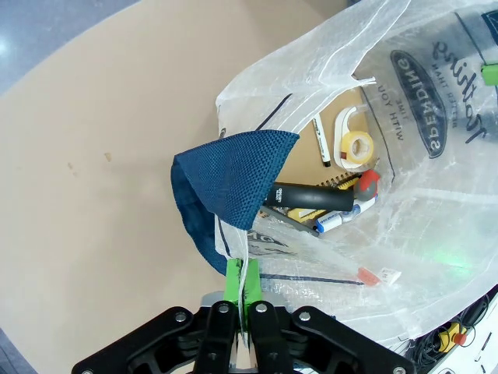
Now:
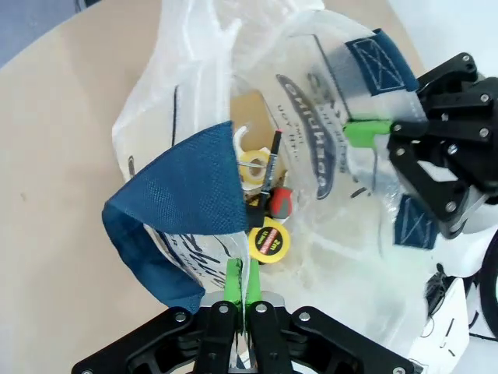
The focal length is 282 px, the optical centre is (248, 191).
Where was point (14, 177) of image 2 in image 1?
[100, 134]
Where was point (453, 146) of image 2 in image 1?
out of view
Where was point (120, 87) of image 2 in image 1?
[223, 59]
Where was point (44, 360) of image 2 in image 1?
[99, 331]
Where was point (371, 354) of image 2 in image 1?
on the gripper
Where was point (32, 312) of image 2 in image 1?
[96, 279]
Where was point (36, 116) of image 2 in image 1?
[132, 76]
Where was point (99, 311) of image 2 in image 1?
[175, 282]
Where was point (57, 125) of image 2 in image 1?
[154, 87]
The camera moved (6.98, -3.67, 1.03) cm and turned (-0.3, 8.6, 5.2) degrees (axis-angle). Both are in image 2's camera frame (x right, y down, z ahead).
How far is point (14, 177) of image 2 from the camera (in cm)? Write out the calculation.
Same point in image 1: (100, 134)
Lens distortion: too large to triangulate
Depth: about 28.9 cm
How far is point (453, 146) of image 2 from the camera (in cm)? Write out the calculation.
Same point in image 1: out of view, so can't triangulate
Depth: about 12.1 cm
